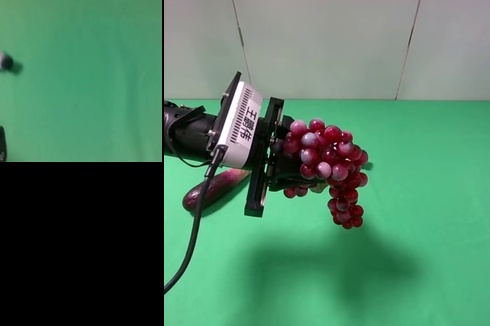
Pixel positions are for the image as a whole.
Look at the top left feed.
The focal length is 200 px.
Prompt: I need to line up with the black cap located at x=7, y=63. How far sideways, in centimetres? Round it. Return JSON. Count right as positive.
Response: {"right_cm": -13}

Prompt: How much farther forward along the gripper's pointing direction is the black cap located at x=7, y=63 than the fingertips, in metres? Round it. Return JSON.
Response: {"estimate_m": 0.28}

